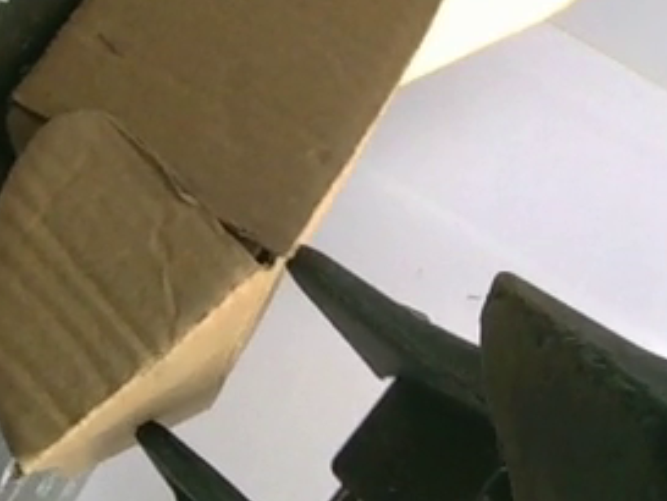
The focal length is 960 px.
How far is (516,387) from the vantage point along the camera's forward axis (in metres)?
0.125

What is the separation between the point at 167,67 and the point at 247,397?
2.259ft

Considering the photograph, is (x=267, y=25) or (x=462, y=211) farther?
(x=462, y=211)

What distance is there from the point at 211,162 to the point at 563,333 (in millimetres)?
63

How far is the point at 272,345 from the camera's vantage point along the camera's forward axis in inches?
32.93

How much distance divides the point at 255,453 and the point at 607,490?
73.8 centimetres

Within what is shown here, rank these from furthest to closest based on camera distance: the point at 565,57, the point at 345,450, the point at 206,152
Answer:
1. the point at 565,57
2. the point at 345,450
3. the point at 206,152

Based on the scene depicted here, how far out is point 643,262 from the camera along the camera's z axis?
92.5 cm

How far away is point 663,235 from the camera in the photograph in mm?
935

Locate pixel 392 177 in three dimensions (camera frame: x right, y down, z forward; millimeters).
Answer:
(53, -69, 894)

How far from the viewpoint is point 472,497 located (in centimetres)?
29.5

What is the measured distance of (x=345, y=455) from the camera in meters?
0.323

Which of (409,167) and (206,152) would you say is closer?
(206,152)

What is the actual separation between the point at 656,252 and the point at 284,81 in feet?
2.729

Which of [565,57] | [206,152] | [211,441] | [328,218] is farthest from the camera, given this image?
[565,57]

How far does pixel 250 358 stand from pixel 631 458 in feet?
2.459

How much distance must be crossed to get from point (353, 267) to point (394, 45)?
70.7 cm

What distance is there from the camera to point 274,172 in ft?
0.501

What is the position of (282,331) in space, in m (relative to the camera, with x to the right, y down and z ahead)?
(-0.045, 0.069, 0.841)

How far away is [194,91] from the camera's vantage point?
0.153m

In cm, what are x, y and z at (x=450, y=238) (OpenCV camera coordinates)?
(10.5, -1.3, 89.3)

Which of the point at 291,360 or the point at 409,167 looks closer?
the point at 291,360

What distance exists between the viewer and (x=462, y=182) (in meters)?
0.907
